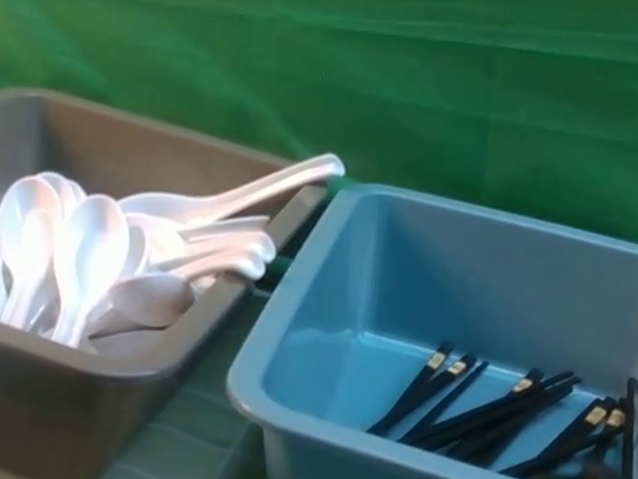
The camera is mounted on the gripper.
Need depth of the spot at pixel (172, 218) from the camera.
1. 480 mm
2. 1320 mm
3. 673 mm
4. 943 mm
3
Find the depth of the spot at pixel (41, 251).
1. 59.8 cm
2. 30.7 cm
1
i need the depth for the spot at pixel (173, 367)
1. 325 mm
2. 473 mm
2
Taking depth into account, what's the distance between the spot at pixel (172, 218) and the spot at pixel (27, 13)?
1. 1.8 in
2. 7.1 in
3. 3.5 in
2
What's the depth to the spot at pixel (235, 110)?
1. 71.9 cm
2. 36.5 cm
1
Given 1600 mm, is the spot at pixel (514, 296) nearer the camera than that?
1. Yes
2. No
1
